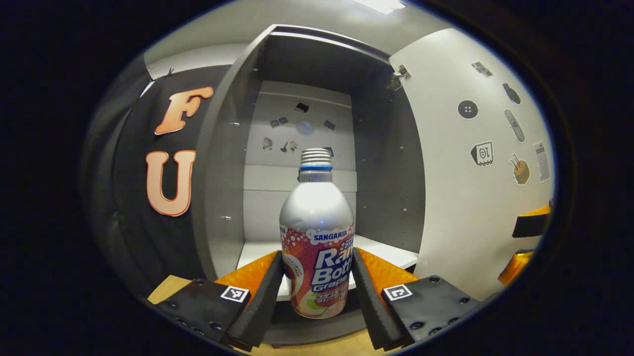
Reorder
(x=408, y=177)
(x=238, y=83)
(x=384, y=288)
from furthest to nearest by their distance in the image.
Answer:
(x=408, y=177) > (x=238, y=83) > (x=384, y=288)

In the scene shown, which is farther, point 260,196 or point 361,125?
point 361,125

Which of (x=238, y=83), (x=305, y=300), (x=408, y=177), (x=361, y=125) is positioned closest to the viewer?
(x=305, y=300)

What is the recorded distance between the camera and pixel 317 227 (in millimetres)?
97

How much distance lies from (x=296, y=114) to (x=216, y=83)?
598 millimetres

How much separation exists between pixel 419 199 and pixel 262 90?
60.0 centimetres

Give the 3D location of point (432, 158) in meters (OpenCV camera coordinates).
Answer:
(0.222, -0.047, 0.238)

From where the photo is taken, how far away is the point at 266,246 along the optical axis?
1.207 ft

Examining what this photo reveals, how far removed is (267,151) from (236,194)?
7.68 inches

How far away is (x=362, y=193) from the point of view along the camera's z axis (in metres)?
0.477

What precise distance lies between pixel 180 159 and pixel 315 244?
690 millimetres

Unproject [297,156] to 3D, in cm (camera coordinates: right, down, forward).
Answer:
(-5.2, -8.2, 46.2)

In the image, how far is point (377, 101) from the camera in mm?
399

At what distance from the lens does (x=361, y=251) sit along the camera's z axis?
0.126 meters

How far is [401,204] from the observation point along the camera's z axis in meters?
0.321

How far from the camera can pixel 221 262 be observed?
140mm

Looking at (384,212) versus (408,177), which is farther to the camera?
(384,212)

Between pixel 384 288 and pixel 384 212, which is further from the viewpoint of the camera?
pixel 384 212

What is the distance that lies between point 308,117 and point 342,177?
0.255m

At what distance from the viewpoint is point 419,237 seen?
0.257 m

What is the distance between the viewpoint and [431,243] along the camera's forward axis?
0.715 ft

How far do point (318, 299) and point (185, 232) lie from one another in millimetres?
642

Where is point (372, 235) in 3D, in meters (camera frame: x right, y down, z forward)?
(0.165, 0.178, 0.410)
